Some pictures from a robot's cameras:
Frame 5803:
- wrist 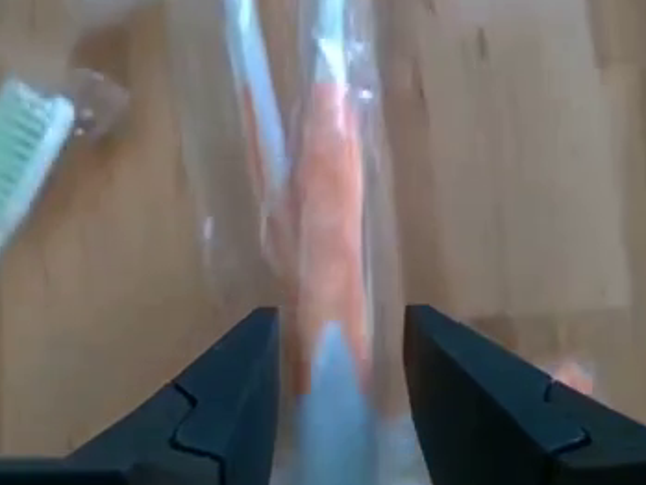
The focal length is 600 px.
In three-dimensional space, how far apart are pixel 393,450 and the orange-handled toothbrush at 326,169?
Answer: 5.6 cm
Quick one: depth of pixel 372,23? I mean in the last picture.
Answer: 13.0 cm
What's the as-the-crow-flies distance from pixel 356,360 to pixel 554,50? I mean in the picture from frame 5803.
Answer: 7.6 cm
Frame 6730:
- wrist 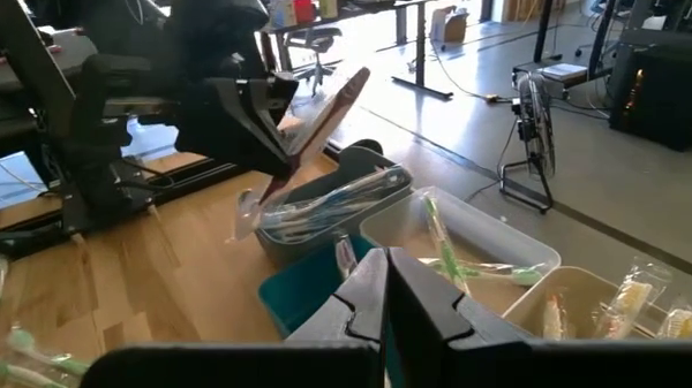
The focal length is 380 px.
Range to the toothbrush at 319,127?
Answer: 23.8 cm
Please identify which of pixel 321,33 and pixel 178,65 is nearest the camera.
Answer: pixel 178,65
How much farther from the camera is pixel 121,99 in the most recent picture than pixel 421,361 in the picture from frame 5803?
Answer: 12.1 cm
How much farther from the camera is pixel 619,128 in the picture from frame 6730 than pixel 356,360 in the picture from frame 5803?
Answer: 234.5 cm
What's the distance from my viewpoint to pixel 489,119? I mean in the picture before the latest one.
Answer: 12.5 cm
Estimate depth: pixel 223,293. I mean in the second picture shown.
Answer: 45.0 cm
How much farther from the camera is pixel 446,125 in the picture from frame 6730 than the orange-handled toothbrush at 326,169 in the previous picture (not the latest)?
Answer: 263.4 cm
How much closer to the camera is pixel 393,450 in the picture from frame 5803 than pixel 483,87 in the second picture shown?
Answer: 312.3 cm
